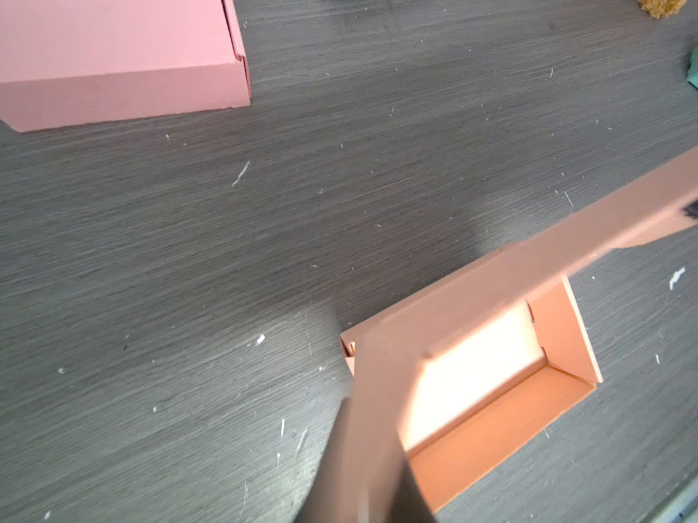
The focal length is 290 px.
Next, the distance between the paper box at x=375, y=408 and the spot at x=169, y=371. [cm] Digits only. 17.0
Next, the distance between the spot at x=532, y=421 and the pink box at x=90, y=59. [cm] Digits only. 35.4
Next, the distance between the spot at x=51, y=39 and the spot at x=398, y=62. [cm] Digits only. 24.5
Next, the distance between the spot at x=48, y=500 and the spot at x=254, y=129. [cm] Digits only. 25.1
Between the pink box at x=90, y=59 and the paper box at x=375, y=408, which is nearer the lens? paper box
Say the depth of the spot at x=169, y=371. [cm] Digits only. 20.0
